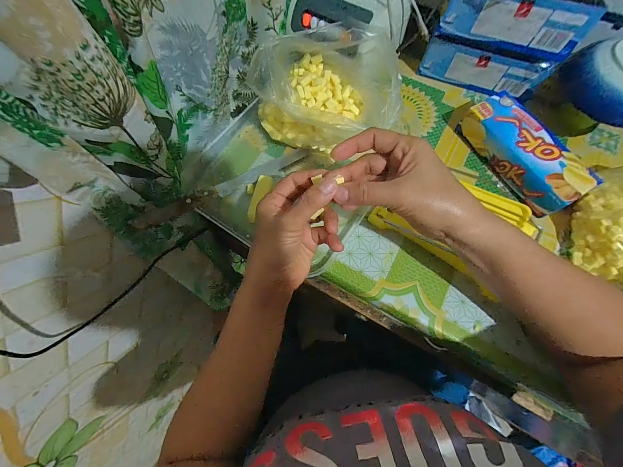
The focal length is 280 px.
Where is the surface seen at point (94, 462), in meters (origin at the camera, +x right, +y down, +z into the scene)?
(-0.408, 0.431, 0.522)

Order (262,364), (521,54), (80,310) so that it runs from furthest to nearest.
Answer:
(521,54) → (80,310) → (262,364)

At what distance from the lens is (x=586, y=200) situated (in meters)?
0.354

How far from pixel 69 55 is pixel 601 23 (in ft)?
2.051

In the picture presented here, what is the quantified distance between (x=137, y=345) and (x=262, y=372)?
300 millimetres

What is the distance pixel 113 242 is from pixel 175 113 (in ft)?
0.550

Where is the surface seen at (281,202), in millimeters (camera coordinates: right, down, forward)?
(-30, -31, 276)

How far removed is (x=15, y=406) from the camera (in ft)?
1.007

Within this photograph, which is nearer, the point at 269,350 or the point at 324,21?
the point at 269,350

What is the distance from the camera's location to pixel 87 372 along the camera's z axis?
0.389 meters

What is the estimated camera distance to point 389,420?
0.794 feet

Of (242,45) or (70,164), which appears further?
(242,45)

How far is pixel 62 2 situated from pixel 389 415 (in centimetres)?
35.7

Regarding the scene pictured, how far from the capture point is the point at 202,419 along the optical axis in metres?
0.276

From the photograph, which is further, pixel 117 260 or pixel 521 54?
pixel 521 54

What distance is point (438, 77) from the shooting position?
0.460 metres

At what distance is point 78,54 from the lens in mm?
150

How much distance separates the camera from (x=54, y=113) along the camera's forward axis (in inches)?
7.15

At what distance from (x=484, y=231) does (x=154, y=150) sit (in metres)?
0.286

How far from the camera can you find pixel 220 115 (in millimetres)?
353

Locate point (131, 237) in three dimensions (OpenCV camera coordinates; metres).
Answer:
(-0.223, 0.005, 0.344)

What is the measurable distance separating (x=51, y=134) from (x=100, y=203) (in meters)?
0.102

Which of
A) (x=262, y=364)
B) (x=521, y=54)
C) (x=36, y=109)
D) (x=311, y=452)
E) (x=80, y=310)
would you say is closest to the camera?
(x=36, y=109)
